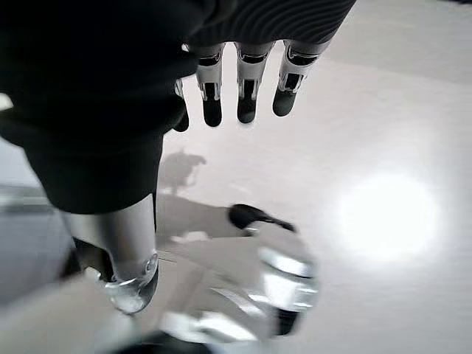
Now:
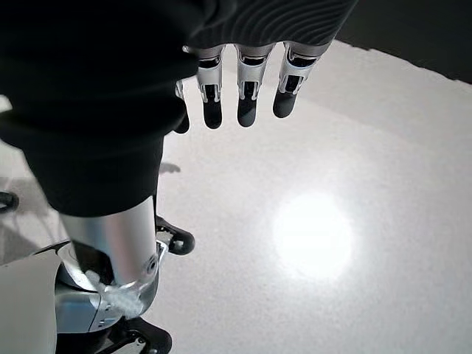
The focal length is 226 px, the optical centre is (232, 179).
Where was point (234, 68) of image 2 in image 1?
hidden
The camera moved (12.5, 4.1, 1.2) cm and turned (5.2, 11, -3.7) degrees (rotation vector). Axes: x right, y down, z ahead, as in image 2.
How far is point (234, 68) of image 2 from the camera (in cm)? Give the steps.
Same point in image 1: hidden, so can't triangulate
Depth by eye ≈ 71.7 cm
